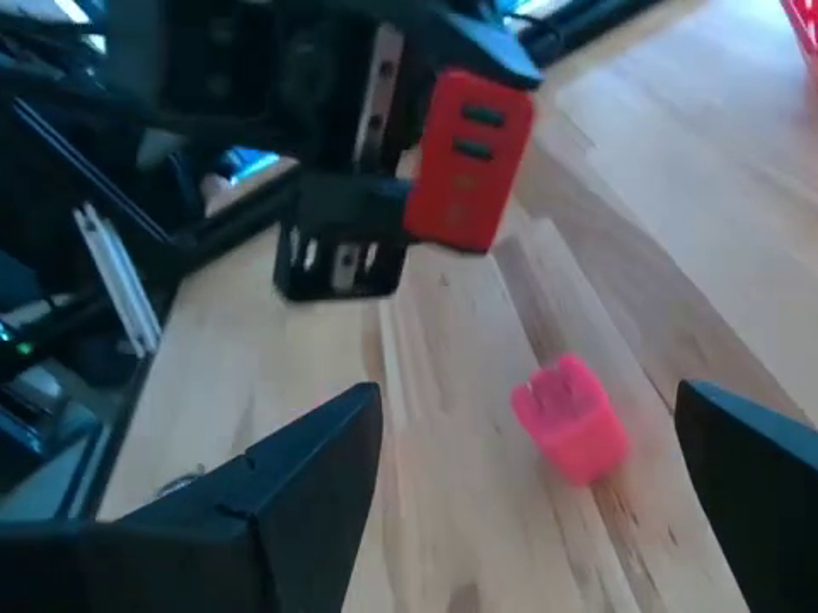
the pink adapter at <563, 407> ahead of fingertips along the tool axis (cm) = 9.1
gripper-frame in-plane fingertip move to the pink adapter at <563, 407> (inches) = right by 0.7 / down by 2.2
